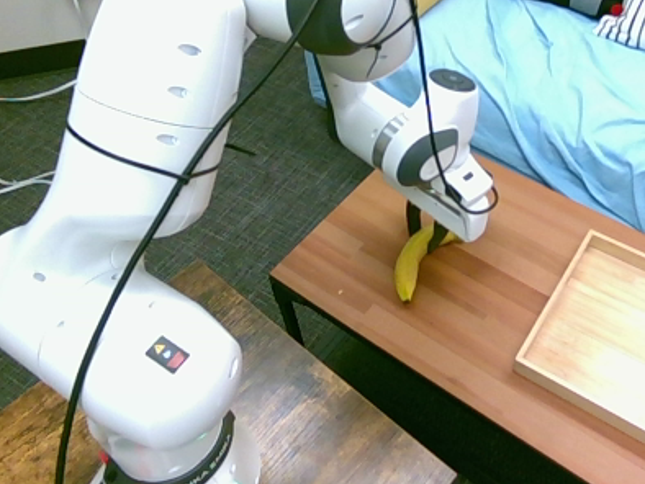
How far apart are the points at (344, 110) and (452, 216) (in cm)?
26.7
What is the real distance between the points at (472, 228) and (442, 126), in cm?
19.8
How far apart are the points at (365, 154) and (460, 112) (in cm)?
14.4
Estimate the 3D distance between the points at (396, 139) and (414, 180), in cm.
6.0
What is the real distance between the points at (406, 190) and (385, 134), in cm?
22.1
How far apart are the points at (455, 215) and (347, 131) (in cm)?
23.4
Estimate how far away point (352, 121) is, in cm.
90.4
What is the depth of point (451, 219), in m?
1.05
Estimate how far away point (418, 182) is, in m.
0.89
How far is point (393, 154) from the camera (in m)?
0.88
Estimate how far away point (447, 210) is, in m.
1.04
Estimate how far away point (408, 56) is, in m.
0.68
